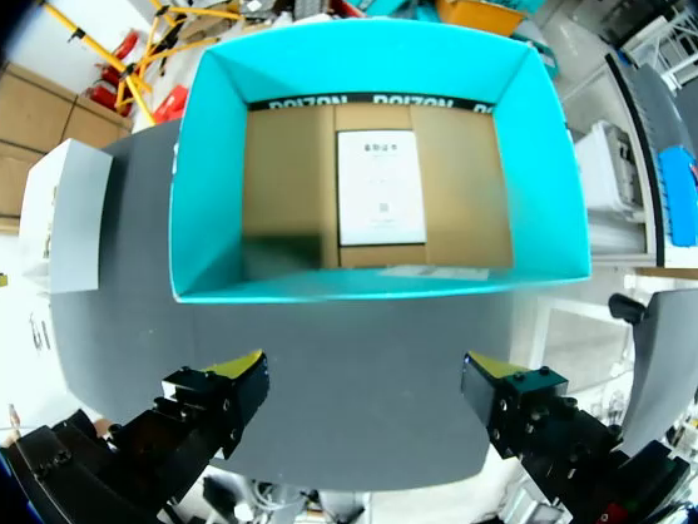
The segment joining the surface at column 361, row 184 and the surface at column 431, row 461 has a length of 18.1 in.
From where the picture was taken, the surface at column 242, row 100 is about 12.6 in away.
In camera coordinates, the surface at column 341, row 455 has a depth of 13.7 in.
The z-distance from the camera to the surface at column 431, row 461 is 13.4 in.
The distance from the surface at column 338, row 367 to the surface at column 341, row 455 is 6.6 in.
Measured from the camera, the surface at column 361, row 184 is 13.7 in away.
